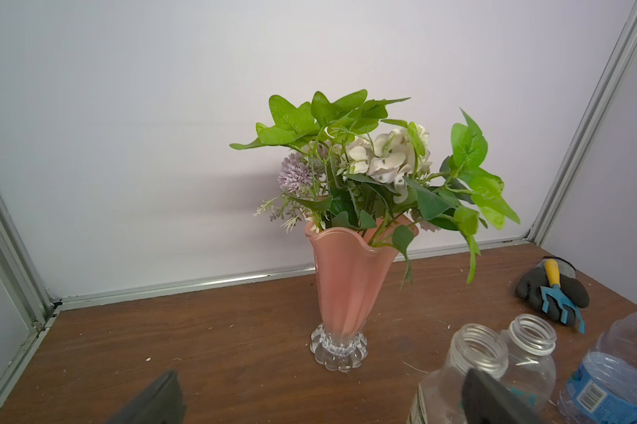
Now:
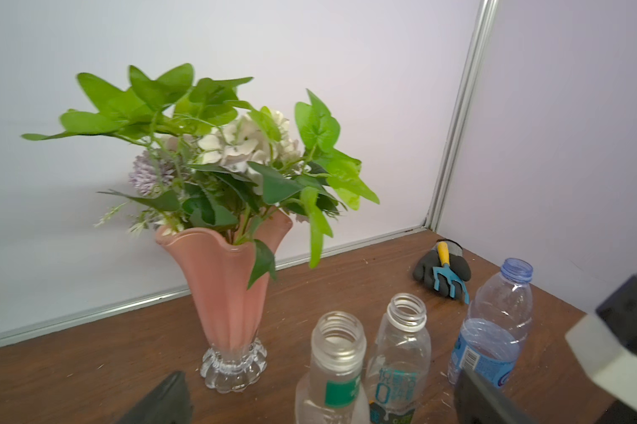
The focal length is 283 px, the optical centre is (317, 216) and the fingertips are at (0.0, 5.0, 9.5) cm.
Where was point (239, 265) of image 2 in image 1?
[371, 264]
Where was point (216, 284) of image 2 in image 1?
[344, 277]
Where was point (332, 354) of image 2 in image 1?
[474, 362]
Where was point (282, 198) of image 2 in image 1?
[436, 214]
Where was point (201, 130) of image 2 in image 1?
[350, 141]
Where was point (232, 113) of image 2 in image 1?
[376, 125]
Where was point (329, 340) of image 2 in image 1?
[468, 349]
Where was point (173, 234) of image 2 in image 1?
[318, 229]
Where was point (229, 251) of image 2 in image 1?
[368, 251]
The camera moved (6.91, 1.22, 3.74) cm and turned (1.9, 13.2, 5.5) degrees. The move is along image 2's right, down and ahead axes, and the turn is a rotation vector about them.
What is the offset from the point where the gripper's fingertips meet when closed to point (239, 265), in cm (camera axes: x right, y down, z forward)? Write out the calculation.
Same point in image 1: (371, 264)
Lens distortion: small
Corrected for the turn = (371, 264) rotated by (-1.9, -13.2, -5.5) degrees = (310, 271)
Shift in x = 310 - 239 = 71 px
Pixels from centre = 310 - 317 = -7 px
Depth = (focal length * move right - pixels from centre * move ahead) / shift = (283 * 6.91 - (-7) * 3.74) / 71 = (1955.53 - (-26.18)) / 71 = 1981.71 / 71 = 27.9 cm
Right of the camera ~ -7.7 cm
Down from the camera ~ 4.5 cm
Offset = (right, down, depth) - fingertips = (-7.7, 4.5, 27.9) - (0.0, 5.0, 9.5) = (-7.7, -0.5, 18.4) cm
Between the fingers? no
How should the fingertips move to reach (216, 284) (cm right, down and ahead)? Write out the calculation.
Same point in image 1: (344, 277)
Lens distortion: small
Corrected for the turn = (344, 277) rotated by (-1.9, -13.2, -5.5) degrees = (285, 287)
Shift in x = 285 - 216 = 69 px
Pixels from centre = 285 - 317 = -32 px
Depth = (focal length * move right - pixels from centre * move ahead) / shift = (283 * 6.91 - (-32) * 3.74) / 69 = (1955.53 - (-119.68)) / 69 = 2075.21 / 69 = 30.1 cm
Right of the camera ~ -10.8 cm
Down from the camera ~ 6.7 cm
Offset = (right, down, depth) - fingertips = (-10.8, 6.7, 30.1) - (0.0, 5.0, 9.5) = (-10.8, 1.7, 20.6) cm
Between the fingers? no
